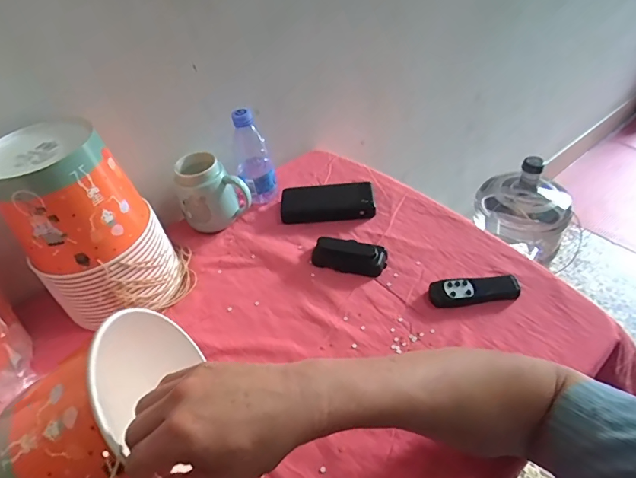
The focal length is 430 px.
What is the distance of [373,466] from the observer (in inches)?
17.24

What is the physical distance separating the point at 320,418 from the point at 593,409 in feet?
0.72

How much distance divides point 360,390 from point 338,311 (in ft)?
0.84

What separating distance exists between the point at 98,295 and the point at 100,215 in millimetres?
113

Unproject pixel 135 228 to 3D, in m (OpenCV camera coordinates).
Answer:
(-0.236, -0.013, 0.554)

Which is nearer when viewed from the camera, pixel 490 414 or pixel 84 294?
pixel 490 414

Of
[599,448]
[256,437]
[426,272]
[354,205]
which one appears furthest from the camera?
[354,205]

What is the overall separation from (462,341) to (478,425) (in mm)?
166

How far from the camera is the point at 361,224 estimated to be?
70.0 cm

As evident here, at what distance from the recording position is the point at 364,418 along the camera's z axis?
0.32 meters

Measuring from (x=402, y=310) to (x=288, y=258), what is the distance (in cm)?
18.9

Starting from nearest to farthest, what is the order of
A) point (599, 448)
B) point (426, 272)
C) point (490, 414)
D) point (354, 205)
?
1. point (599, 448)
2. point (490, 414)
3. point (426, 272)
4. point (354, 205)

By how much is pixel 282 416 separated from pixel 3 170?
1.348ft

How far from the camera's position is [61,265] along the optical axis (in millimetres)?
513

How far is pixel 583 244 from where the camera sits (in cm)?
175.3

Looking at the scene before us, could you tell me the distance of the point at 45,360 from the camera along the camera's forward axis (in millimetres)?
647

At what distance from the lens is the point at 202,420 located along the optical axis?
27.9cm

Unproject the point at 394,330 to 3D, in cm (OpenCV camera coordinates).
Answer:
(9.8, 11.7, 54.8)

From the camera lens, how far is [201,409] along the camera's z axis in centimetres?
28.6

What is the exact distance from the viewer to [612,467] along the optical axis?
30.5 centimetres

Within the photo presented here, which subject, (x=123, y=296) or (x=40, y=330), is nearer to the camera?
(x=123, y=296)

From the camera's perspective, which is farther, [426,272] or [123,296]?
[426,272]

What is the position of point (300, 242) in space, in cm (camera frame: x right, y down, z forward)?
(-2.8, 0.5, 67.1)
